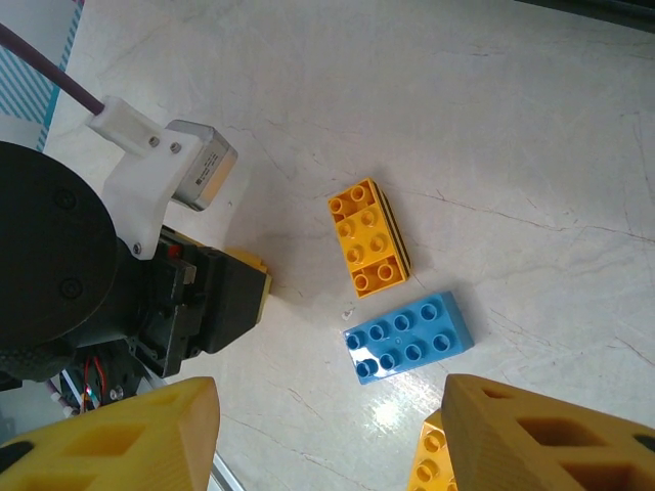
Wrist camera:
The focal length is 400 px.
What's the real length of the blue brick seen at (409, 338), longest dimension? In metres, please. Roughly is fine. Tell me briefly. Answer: 0.07m.
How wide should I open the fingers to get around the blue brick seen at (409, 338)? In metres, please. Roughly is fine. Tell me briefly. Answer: Looks like 0.03m.
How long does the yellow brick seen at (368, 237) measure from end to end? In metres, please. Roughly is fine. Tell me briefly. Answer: Roughly 0.06m.
